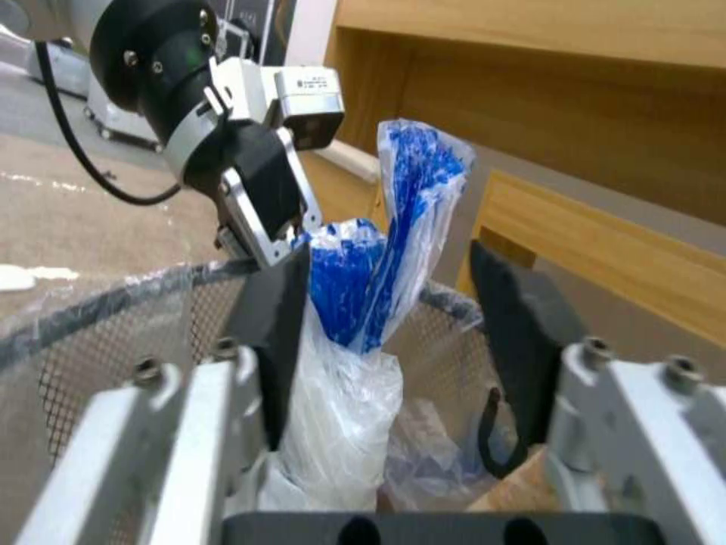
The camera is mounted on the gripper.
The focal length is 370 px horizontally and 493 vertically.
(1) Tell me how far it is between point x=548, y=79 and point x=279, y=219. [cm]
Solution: 114.0 cm
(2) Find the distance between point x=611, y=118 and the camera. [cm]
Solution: 97.4 cm
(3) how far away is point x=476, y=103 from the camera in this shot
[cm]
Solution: 124.5 cm
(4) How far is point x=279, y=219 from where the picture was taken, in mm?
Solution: 193 mm
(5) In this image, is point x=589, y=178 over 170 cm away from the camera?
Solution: no
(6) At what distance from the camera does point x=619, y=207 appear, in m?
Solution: 0.968 m
